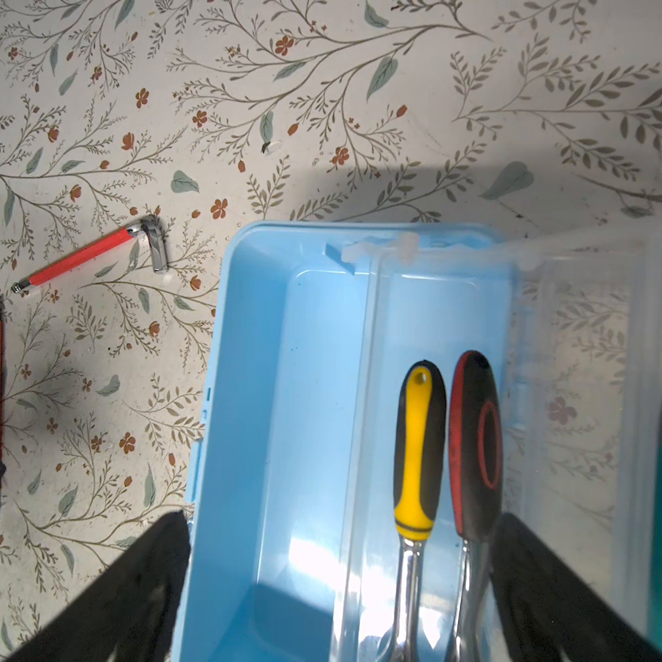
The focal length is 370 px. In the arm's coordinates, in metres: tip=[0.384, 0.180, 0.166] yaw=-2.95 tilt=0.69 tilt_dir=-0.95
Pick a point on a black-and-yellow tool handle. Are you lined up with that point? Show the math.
Black-and-yellow tool handle: at (422, 398)
Going straight down, the gripper lands at: (386, 474)
Gap right in the picture ≈ 0.016 m
Gap up in the picture ≈ 0.030 m
Picture right, in the arm's axes = (cos(yaw), sin(yaw)) = (cos(-2.95), sin(-2.95)) = (-0.982, -0.190)
Picture up, in the arm's axes = (-sin(yaw), cos(yaw)) = (0.190, -0.982)
Move = gap right × picture right + gap up × picture up = 0.016 × (-0.982, -0.190) + 0.030 × (0.190, -0.982) = (-0.010, -0.033) m
New position = tip + move = (0.384, 0.180) + (-0.010, -0.033) = (0.374, 0.147) m
Length of the move = √((-0.010)² + (-0.033)²) = 0.034 m
Lined up (within 0.02 m)? 0.034 ≥ 0.02, so no
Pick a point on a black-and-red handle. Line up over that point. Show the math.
Black-and-red handle: at (477, 476)
Going straight down, the gripper lands at: (386, 474)
Gap right in the picture ≈ 0.035 m
Gap up in the picture ≈ 0.002 m
Picture right, in the arm's axes = (cos(yaw), sin(yaw)) = (cos(-2.95), sin(-2.95)) = (-0.982, -0.190)
Picture up, in the arm's axes = (-sin(yaw), cos(yaw)) = (0.190, -0.982)
Move = gap right × picture right + gap up × picture up = 0.035 × (-0.982, -0.190) + 0.002 × (0.190, -0.982) = (-0.034, -0.009) m
New position = tip + move = (0.384, 0.180) + (-0.034, -0.009) = (0.350, 0.171) m
Length of the move = √((-0.034)² + (-0.009)²) = 0.035 m
Already lined up (within 0.02 m)? 0.035 ≥ 0.02, so no
